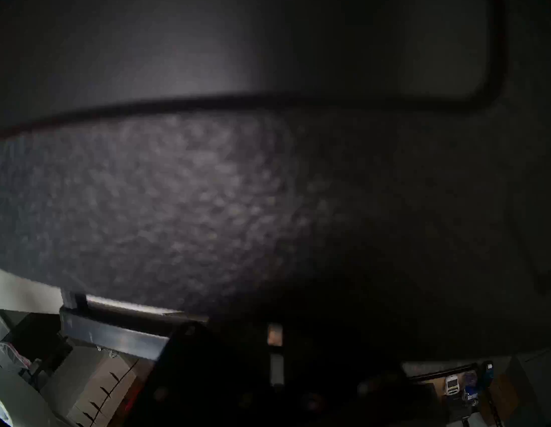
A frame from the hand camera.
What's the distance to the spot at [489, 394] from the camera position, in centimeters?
133.2 cm.
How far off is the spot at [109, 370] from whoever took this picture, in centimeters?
178.4 cm.
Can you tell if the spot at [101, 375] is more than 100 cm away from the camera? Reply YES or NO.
YES.
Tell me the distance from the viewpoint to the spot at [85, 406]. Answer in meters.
1.455 m.
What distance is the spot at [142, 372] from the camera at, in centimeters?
195.2 cm.
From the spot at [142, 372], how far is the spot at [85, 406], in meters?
0.581 m.
